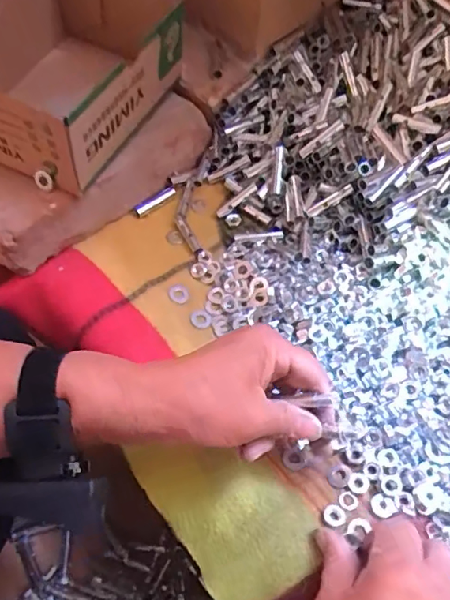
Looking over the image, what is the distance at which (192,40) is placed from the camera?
0.524 metres

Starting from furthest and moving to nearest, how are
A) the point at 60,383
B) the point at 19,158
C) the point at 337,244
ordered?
the point at 337,244
the point at 19,158
the point at 60,383

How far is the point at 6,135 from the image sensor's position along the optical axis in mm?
396

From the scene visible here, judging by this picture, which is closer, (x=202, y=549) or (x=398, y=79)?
(x=202, y=549)

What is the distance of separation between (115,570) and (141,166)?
1.353 ft

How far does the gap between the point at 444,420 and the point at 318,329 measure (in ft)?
0.355

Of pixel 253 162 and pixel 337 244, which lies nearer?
pixel 337 244

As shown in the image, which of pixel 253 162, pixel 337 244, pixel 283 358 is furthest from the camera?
pixel 253 162

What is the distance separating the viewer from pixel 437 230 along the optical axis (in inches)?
16.48

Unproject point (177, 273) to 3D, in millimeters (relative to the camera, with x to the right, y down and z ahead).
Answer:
(-41, -22, 448)

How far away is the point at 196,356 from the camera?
0.301 m

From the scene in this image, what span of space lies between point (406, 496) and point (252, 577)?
4.51 inches

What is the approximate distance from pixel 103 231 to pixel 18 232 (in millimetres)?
81

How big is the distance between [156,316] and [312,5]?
1.071 ft

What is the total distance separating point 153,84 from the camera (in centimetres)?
46.5

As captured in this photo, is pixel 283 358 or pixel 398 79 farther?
pixel 398 79

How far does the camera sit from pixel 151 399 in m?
0.280

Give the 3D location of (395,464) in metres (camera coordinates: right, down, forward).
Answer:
(0.115, 0.112, 0.349)

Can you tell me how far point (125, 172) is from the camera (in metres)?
0.464

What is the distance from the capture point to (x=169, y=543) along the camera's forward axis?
0.530m

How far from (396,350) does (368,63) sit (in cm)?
29.8

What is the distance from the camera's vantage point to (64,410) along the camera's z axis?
0.914ft

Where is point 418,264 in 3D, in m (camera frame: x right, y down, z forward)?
(0.148, -0.027, 0.406)
